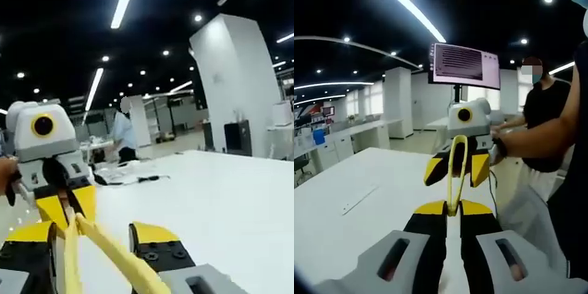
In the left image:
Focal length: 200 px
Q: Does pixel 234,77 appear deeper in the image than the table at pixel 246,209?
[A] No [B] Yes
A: [B] Yes
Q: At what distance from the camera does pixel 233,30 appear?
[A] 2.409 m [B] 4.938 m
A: [A] 2.409 m
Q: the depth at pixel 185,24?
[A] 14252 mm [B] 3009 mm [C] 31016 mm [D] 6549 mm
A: [B] 3009 mm
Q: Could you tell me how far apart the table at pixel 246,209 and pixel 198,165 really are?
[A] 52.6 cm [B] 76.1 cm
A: [B] 76.1 cm
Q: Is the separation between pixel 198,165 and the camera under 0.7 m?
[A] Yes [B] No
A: [B] No
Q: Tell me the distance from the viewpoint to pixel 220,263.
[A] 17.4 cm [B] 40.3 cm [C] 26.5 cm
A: [B] 40.3 cm
